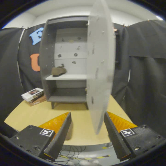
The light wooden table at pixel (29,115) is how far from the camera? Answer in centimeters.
Around 48.7 cm.
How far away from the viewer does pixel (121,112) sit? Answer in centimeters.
Around 56.5 cm.
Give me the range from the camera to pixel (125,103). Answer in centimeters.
Around 119.4 cm.
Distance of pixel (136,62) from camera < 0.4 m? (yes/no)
No.
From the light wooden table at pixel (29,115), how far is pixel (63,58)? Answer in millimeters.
Around 723 mm.
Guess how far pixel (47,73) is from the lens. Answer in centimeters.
Around 60.3 cm.
